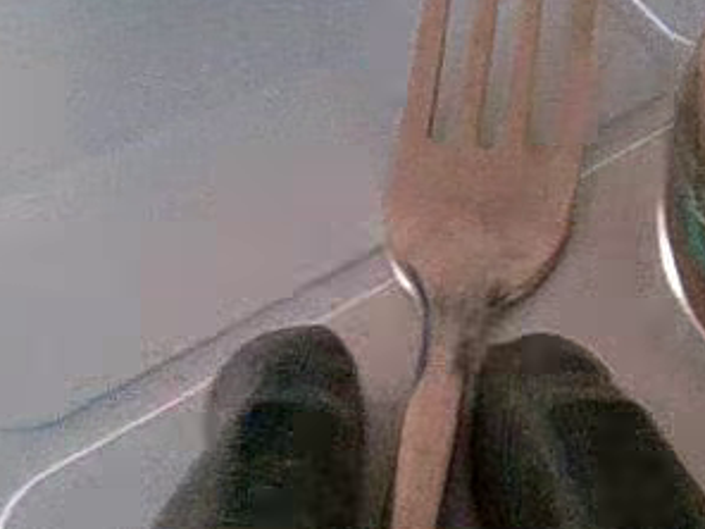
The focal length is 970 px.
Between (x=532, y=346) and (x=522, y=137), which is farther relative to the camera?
(x=522, y=137)

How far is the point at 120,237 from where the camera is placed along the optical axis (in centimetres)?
12.2

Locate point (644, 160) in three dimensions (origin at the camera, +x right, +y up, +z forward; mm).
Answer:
(36, 13, 121)

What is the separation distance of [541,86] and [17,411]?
0.08 metres

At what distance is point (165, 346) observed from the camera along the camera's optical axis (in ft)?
0.36

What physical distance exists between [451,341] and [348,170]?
30mm

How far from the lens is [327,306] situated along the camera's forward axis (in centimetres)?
11.2

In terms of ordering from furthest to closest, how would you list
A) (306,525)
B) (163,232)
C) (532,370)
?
(163,232) → (532,370) → (306,525)

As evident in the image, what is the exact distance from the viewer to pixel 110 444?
0.341 ft

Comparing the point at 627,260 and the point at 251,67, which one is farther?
the point at 251,67

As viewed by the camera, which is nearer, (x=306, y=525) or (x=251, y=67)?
(x=306, y=525)

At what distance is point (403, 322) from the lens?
110 millimetres

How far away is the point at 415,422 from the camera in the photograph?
104mm

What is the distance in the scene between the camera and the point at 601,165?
0.397ft

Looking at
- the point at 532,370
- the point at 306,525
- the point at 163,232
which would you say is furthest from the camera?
the point at 163,232

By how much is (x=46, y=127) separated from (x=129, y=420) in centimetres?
5.0

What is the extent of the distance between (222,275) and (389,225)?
0.02 m

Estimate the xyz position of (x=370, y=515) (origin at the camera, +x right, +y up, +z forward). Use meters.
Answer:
(0.002, -0.025, 0.097)

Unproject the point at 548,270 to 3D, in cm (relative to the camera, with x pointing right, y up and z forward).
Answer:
(2.3, -0.1, 11.2)

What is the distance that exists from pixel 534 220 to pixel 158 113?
5.4cm

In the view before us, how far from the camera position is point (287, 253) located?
0.386ft

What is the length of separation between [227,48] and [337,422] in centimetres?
7.5

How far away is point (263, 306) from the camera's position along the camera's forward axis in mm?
113
